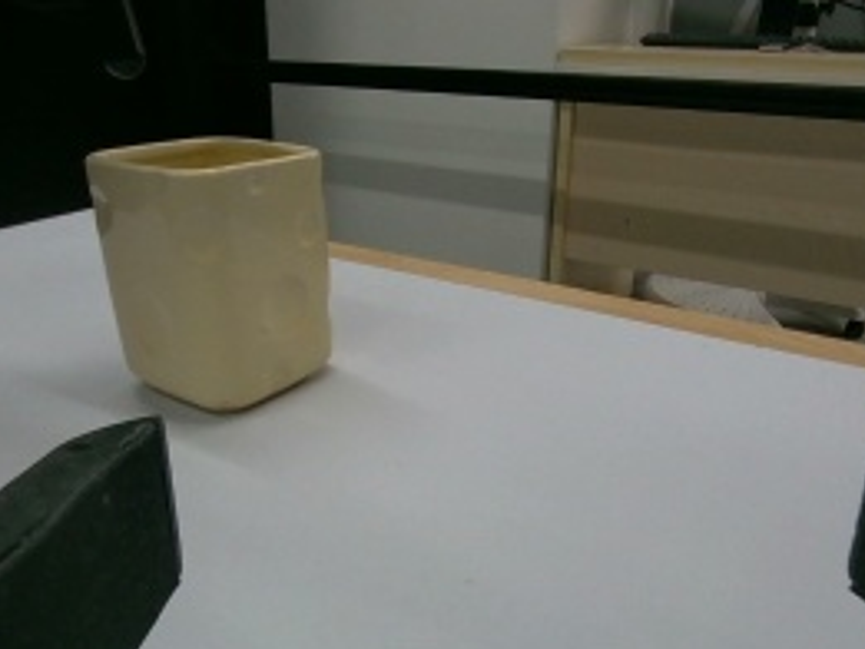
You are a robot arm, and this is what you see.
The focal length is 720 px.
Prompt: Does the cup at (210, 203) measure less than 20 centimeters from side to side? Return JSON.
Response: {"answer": true}

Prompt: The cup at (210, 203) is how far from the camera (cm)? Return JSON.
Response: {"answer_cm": 28.0}

